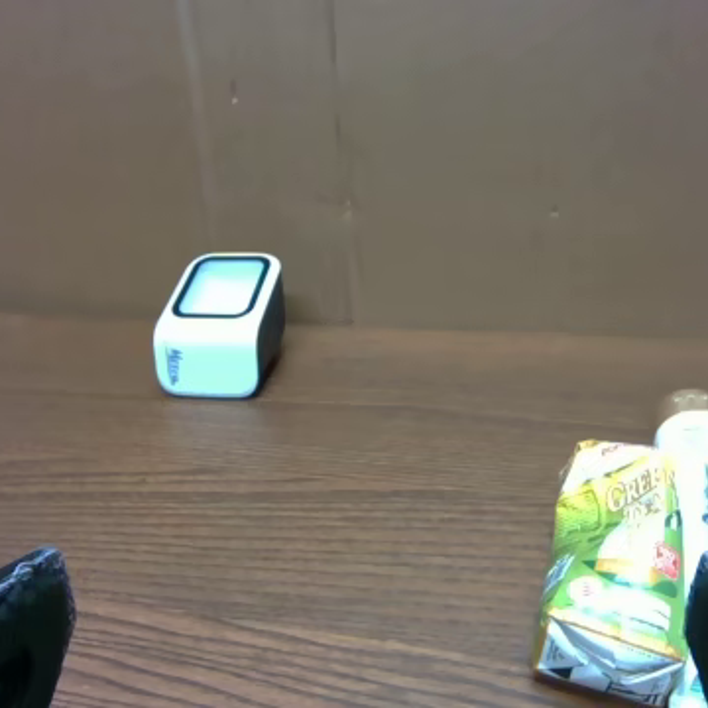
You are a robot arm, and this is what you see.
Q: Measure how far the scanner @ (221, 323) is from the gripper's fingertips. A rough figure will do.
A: It measures 44cm.
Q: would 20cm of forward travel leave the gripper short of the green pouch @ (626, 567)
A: no
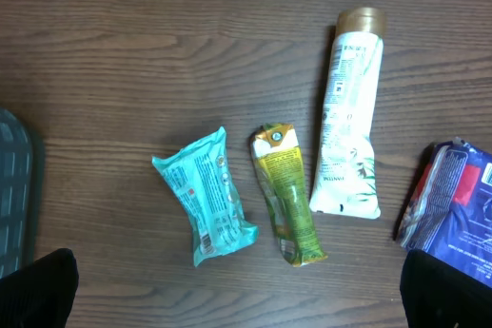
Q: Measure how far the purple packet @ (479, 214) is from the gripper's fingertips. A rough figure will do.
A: It measures 29cm.
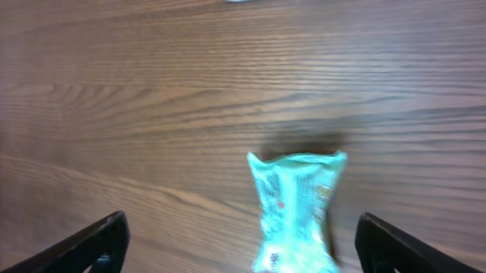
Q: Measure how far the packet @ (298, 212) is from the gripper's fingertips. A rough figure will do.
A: It measures 13cm.
